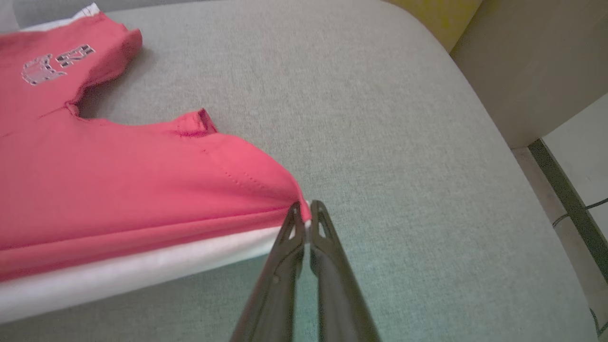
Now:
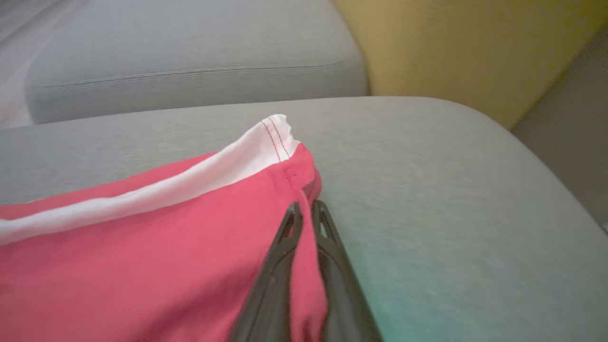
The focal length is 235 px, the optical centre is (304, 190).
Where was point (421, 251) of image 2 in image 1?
[302, 94]
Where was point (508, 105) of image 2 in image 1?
[436, 26]
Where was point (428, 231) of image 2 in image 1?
[311, 85]
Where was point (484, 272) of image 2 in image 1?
[341, 106]
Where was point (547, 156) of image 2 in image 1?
[470, 75]
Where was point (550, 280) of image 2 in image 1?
[387, 112]
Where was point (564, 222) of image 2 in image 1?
[416, 86]
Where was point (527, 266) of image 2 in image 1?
[373, 105]
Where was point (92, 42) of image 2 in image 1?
out of view
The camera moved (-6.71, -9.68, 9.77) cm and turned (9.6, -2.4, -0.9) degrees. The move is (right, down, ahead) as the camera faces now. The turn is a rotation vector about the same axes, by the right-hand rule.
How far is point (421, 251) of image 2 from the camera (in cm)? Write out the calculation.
Match in image 1: (302, 94)
Lens distortion: small
With the camera's turn undone = (302, 94) rotated by (-9.6, 2.4, 0.9) degrees = (313, 137)
Shift in y = 137 - 251 = -114 px
Pixels from centre = 137 - 190 = -53 px
Depth = (focal length * move down - pixels from centre * move ahead) / shift = (235 * (-9.68) - (-53) * 9.77) / (-114) = (-2274.8 - (-517.81)) / (-114) = -1756.99 / (-114) = 15.4 cm
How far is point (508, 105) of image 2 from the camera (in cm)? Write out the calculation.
Match in image 1: (436, 26)
Lens distortion: too large to triangulate
Depth: about 40.5 cm
